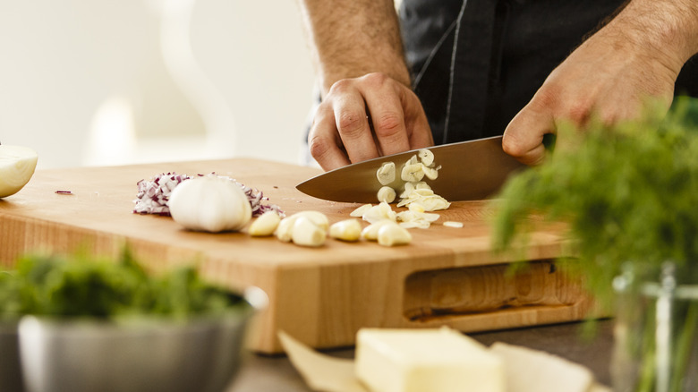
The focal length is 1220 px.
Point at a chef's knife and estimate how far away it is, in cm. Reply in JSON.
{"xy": [450, 183], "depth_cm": 102.6}
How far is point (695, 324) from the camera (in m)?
0.65
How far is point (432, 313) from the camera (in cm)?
82.3
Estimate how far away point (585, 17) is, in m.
1.15
